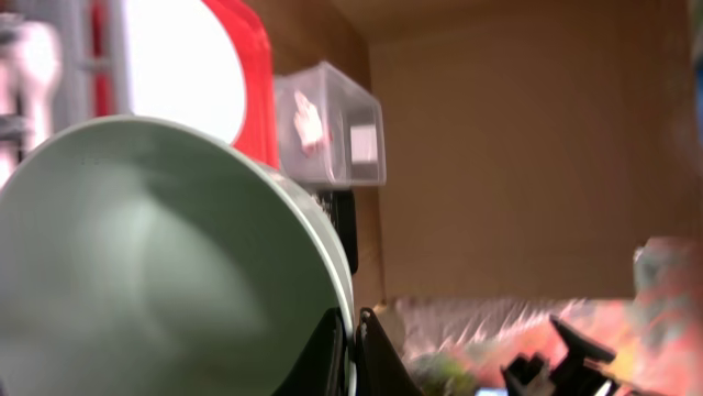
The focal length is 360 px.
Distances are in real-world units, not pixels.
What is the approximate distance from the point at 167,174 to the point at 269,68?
0.460 metres

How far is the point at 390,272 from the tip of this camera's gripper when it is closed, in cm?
101.9

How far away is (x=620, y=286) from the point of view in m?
0.870

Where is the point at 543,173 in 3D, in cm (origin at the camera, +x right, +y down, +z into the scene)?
(49.7, -6.6, 92.2)

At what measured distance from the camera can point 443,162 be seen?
101.3cm

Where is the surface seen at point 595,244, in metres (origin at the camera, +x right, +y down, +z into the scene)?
(0.613, 0.116, 0.887)

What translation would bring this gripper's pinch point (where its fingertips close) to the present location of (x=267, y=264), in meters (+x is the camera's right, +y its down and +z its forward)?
(-0.033, -0.008, 0.046)

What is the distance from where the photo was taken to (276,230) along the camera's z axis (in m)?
0.136

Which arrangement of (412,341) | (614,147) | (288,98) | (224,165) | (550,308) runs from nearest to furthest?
(224,165)
(288,98)
(614,147)
(550,308)
(412,341)

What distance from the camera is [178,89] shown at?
1.253 ft

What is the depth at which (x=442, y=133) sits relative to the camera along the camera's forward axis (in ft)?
3.316

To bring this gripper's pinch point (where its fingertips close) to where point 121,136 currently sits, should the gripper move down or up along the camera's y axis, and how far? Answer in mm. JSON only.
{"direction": "up", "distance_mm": 54}

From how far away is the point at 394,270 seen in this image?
42.71 inches

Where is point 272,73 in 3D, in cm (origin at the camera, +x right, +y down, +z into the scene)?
(-12.8, -20.4, 57.8)

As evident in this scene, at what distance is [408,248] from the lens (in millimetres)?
1064

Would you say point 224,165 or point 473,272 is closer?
point 224,165

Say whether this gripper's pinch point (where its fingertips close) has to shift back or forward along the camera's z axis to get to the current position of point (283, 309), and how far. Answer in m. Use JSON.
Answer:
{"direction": "forward", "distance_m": 0.047}

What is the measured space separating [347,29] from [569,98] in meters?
0.592

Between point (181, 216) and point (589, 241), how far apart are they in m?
1.008

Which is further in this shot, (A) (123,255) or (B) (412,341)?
(B) (412,341)

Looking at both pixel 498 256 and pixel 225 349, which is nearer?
pixel 225 349

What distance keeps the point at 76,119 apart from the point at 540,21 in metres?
1.025

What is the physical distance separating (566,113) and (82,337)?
40.79 inches

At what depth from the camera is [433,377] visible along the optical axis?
7.351ft

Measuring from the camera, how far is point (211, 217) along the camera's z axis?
14.2 cm

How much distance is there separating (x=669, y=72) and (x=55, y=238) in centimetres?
113.3

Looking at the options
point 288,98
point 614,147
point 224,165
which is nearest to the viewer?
point 224,165
